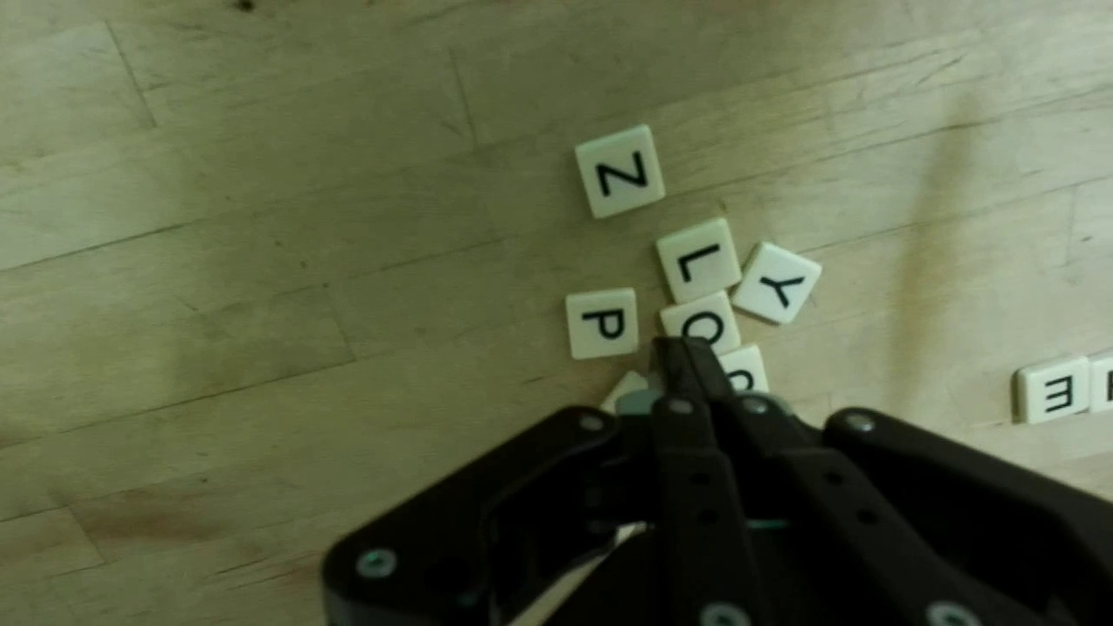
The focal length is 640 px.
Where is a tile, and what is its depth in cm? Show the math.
Pixel: (697, 253)
Edge pixels: (664, 272), (734, 249)
Size in the image = √((734 − 664)² + (272 − 249)²) = 74 px
Actual size ≈ 1.9 cm
Depth = focal length × actual size ÷ size in the image = 640 × 1.9 ÷ 74 = 16.4 cm
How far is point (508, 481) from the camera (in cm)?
10.3
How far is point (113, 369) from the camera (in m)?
0.17
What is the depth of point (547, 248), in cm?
16.7
